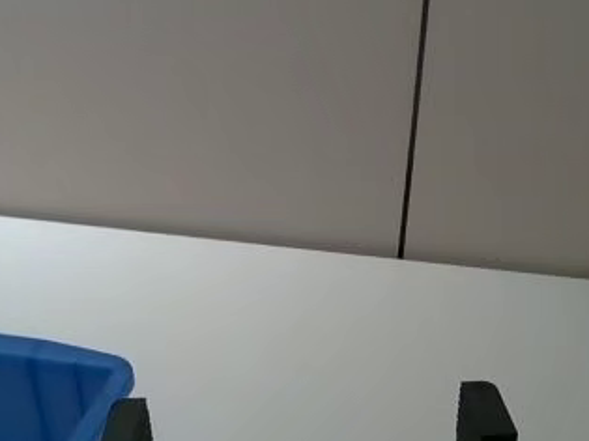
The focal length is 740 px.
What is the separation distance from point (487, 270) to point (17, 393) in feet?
1.15

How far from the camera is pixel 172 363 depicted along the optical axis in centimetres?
45.9

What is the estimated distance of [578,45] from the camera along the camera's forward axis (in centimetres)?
48.6

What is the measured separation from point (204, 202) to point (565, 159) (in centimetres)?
27.3

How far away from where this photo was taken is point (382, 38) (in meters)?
0.51

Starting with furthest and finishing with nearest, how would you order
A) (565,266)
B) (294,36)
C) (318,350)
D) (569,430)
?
(565,266)
(294,36)
(318,350)
(569,430)

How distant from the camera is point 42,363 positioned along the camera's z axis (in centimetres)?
34.9

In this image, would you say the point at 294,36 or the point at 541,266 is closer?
the point at 294,36

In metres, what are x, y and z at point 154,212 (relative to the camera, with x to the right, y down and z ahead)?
(-0.115, -0.007, 0.601)

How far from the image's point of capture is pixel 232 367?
0.46m

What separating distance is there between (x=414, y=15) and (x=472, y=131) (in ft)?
0.30

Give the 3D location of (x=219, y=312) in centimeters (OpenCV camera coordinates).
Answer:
(-5.1, 6.4, 50.6)

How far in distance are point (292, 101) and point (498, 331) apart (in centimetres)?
21.6

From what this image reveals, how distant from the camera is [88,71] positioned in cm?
55.4

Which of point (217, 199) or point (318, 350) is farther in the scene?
point (217, 199)

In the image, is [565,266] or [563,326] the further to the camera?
[565,266]

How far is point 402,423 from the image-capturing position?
41.8 cm

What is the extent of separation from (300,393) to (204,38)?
0.26 meters

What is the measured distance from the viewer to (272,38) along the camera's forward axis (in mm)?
518

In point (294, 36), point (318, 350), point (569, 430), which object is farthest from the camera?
point (294, 36)

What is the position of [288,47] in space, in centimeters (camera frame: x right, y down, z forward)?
(-0.4, -12.2, 52.0)

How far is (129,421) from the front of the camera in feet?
0.52

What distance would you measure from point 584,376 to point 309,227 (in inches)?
9.04
